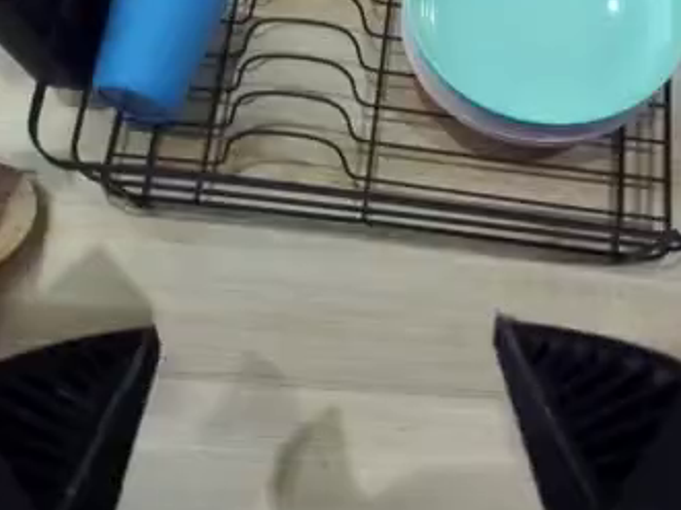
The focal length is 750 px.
Work out how far the surface at (377, 130) is from the surface at (474, 504). (in mm) Reply in plain English.
The straight-line distance between the surface at (377, 130) and the surface at (474, 504) is 249 millimeters.
Work out how far the surface at (317, 397) is from the camera's viewpoint. (in mm) Reply in plain English.
The estimated depth of the surface at (317, 397) from the camera is 462 millimeters.
What is the distance between the camera and the surface at (377, 130)? (in mm) Reply in plain English.
Measured from the camera, the surface at (377, 130) is 516 millimeters away.
depth from camera for the surface at (575, 128)
(in mm) Reply in plain English.
From where the picture was taken, the surface at (575, 128) is about 446 millimeters away.
What is the depth value of the surface at (264, 406)? (in mm) Reply in plain English.
Seen from the camera, the surface at (264, 406) lies at a depth of 461 millimeters.
What's the depth of the surface at (529, 73) in this frame? (in mm) Reply in plain English.
The surface at (529, 73) sits 472 millimeters from the camera.
Between the surface at (317, 397) and the surface at (529, 73), what's the distance? (in mm) Reply in plain English.
The distance from the surface at (317, 397) to the surface at (529, 73) is 240 millimeters.
How far is the surface at (474, 504) from where the picture was taken? (in mm) Reply in plain English.
Relative to the camera, the surface at (474, 504) sits at a depth of 443 millimeters.
